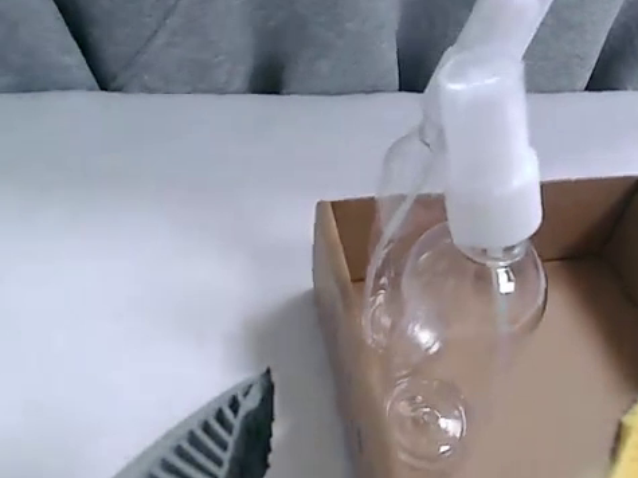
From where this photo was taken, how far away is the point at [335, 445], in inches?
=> I'd say 9.5 in.
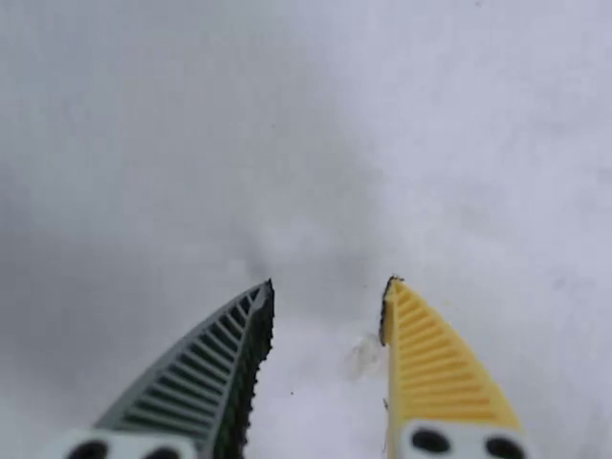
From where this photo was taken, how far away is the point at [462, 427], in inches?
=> I'd say 3.0 in.
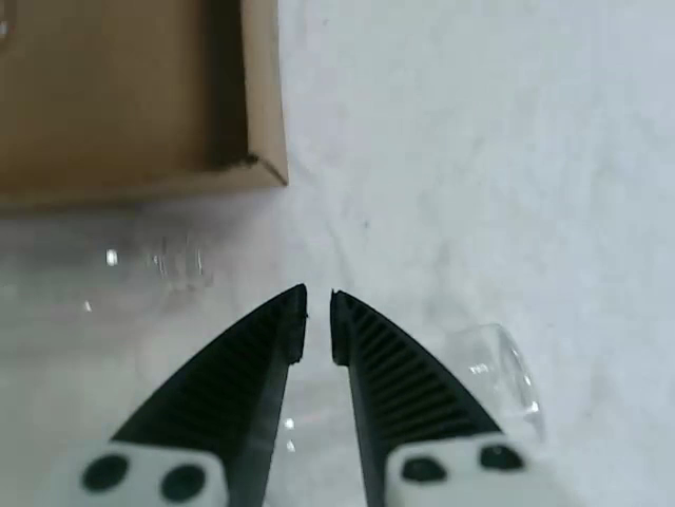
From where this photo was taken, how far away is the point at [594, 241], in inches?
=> I'd say 7.3 in.
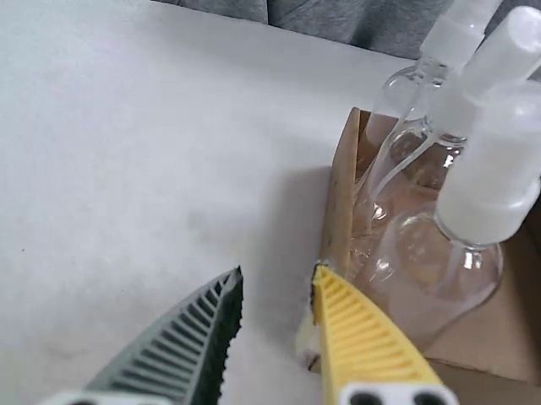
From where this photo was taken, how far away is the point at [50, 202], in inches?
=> I'd say 8.0 in.
